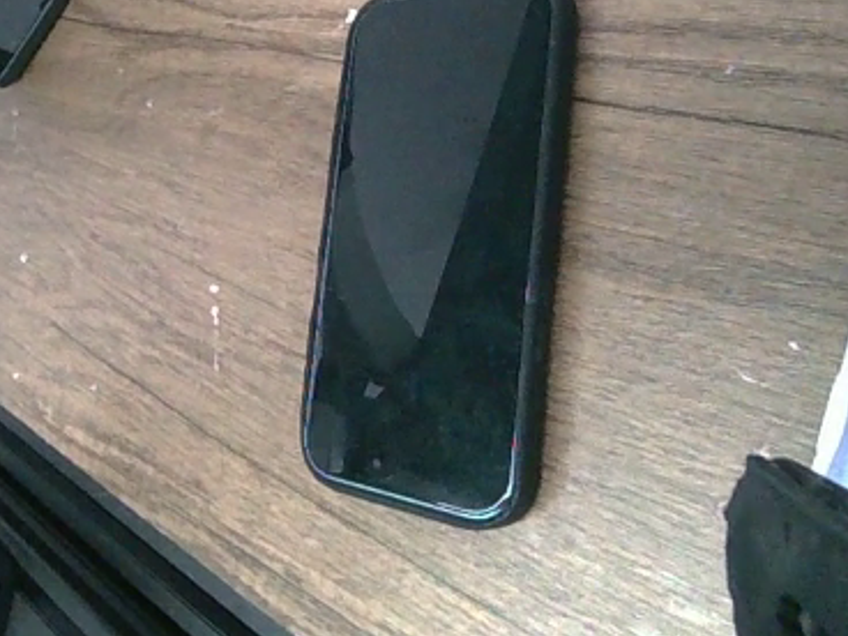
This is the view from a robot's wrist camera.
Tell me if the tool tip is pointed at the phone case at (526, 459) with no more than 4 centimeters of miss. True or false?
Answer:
False.
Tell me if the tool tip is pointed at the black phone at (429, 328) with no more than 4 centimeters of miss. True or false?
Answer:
False.
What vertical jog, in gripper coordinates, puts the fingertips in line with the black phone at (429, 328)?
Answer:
Down by 6.9 centimeters.
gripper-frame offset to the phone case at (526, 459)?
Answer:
Right by 5.4 centimeters, then down by 8.6 centimeters, then forward by 10.5 centimeters.
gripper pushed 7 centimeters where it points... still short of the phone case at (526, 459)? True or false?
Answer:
True.
